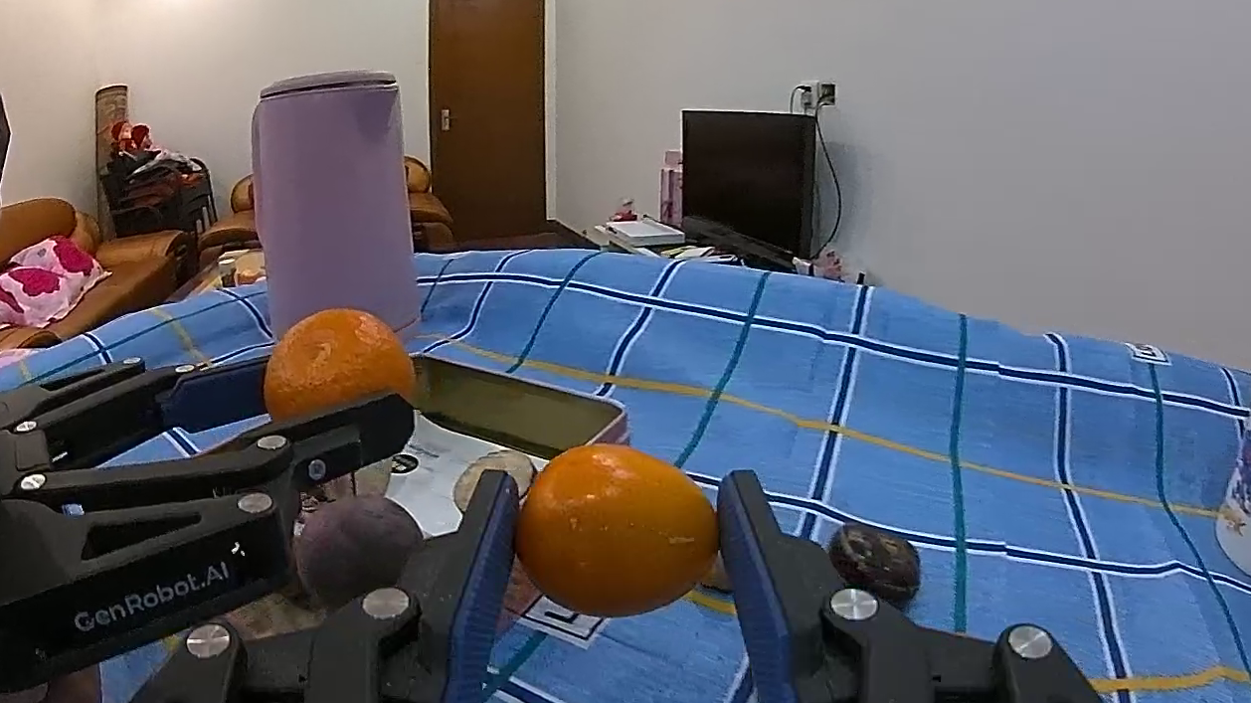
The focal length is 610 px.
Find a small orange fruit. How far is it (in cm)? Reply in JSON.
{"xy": [615, 530], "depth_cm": 10.6}
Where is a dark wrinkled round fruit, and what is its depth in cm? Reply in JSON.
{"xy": [874, 562], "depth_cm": 20.7}
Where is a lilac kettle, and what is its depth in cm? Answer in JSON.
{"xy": [327, 135], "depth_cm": 40.6}
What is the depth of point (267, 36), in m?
3.46
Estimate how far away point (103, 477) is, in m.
0.09
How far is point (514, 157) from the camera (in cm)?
440.4
